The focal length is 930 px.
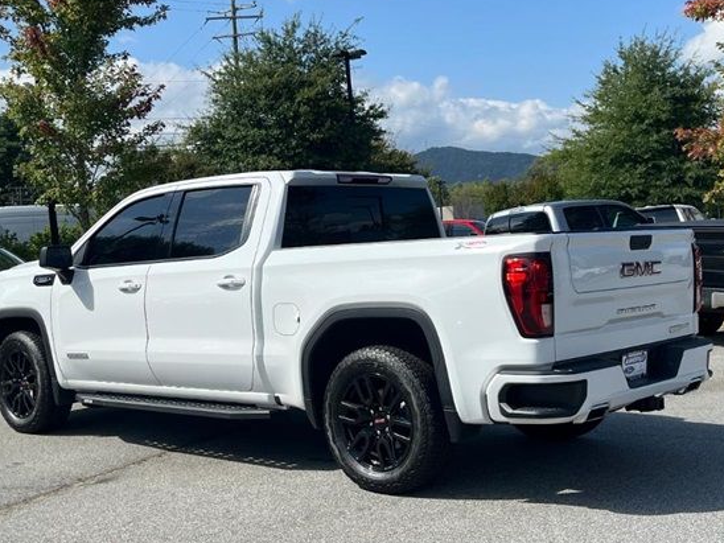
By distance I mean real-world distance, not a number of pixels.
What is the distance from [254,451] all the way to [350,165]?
20576 mm

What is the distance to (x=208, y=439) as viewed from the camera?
23.8 feet

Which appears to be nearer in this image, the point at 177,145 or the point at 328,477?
the point at 328,477

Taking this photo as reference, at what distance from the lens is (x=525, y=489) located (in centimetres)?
555

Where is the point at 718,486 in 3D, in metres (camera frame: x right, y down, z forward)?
(2.08, 1.26, 5.44)

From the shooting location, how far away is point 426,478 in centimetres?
533

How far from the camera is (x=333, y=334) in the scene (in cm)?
572

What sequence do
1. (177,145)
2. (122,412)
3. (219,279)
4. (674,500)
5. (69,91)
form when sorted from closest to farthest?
(674,500) → (219,279) → (122,412) → (69,91) → (177,145)

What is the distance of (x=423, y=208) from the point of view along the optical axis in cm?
711

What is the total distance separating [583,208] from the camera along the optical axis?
580 inches

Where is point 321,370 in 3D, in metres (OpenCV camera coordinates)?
(-0.25, 0.62, 5.87)

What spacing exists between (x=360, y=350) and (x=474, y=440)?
1.79 meters

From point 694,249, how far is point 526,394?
73.1 inches

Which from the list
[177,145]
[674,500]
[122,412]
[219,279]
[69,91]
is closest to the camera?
[674,500]

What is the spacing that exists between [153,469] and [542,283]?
10.3 feet

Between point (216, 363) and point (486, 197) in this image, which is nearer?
point (216, 363)

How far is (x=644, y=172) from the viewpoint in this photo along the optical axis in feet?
88.6

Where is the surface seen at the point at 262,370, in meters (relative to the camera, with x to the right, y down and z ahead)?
(-0.64, 0.63, 5.94)

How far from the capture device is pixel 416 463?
526 cm

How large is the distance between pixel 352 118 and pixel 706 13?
48.3ft

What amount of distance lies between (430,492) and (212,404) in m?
1.67

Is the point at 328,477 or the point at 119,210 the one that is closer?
the point at 328,477

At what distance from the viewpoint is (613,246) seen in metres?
5.24
